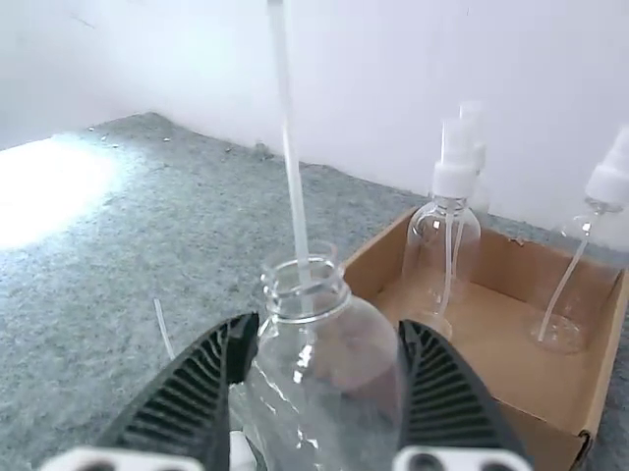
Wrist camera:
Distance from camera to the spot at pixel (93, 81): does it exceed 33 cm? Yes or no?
yes

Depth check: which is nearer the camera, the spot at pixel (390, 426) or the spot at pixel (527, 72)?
the spot at pixel (390, 426)

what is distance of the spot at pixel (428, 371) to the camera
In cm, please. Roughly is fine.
10 cm

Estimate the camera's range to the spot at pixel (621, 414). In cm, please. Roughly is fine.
24 cm

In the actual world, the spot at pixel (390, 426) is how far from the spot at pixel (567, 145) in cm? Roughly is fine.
36 cm

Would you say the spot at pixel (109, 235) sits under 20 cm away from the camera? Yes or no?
no

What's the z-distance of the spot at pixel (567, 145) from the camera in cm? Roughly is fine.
38 cm

